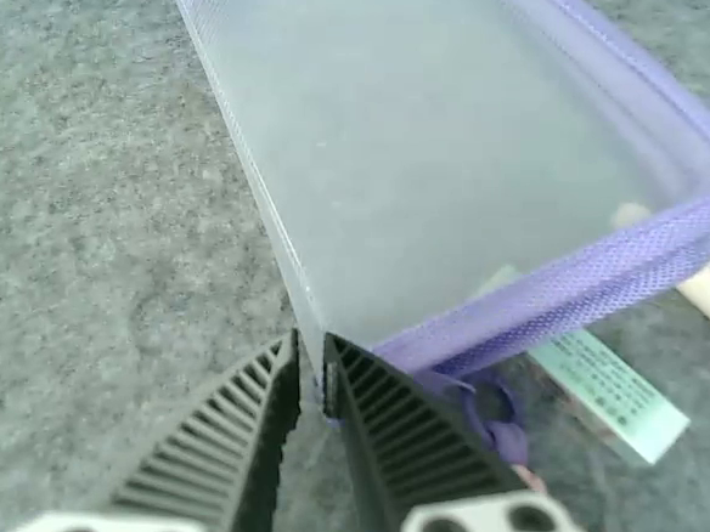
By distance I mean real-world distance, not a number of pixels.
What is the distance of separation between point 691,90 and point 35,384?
24.2 cm

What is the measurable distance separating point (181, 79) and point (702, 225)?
181 millimetres

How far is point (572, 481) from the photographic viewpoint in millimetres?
150

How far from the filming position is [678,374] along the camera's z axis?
0.160 m

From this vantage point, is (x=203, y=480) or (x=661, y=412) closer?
(x=203, y=480)

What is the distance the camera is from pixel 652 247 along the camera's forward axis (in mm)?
133

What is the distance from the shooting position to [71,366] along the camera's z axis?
167 millimetres

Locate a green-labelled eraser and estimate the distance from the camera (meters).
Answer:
(607,391), 0.144 meters

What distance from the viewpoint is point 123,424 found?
16.0 centimetres

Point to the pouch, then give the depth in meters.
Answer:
(443,148), 0.193 meters

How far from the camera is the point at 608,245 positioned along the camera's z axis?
0.134 metres

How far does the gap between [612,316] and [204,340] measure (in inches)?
4.88

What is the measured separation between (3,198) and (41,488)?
10.2 centimetres

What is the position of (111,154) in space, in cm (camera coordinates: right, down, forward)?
(-8.9, -4.1, 19.9)

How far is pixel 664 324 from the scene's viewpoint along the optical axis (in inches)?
6.55

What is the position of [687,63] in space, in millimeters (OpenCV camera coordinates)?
(123, -75, 205)

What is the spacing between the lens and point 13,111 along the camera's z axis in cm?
20.9

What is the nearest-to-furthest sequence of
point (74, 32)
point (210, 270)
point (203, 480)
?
point (203, 480), point (210, 270), point (74, 32)

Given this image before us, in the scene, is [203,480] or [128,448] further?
[128,448]
